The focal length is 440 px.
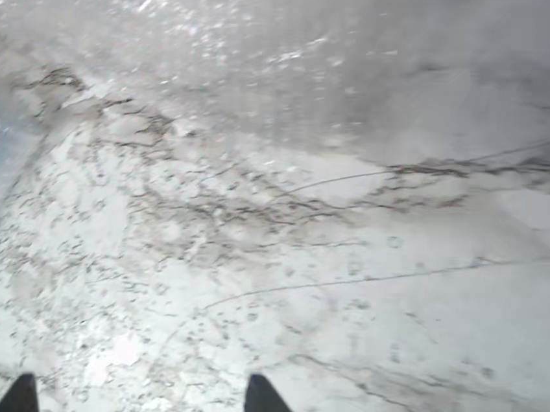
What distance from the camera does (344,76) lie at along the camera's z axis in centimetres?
26.5

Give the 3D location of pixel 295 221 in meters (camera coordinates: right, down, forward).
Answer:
(0.009, 0.007, 0.267)

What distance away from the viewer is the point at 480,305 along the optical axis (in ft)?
0.844

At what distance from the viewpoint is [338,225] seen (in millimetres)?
265

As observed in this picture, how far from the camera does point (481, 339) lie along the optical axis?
10.12 inches

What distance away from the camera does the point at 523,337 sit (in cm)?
25.5

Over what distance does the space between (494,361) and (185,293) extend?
0.512ft

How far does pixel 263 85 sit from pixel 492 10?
0.387 feet

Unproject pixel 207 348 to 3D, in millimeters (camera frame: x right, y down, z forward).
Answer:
(-43, 79, 271)

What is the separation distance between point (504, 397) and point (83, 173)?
256mm

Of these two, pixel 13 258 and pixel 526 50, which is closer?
pixel 526 50

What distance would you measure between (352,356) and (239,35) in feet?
0.602

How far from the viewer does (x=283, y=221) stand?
268 mm

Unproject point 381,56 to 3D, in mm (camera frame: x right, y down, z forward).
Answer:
(55, -79, 263)

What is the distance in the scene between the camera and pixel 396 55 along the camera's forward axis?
0.858 feet

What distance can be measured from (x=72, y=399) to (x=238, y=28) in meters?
0.254

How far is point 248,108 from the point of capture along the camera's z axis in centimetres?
27.0

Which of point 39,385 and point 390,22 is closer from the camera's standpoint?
point 390,22

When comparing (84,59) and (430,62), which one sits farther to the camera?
(84,59)

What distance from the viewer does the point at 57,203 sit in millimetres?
287

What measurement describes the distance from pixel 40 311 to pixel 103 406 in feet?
0.242
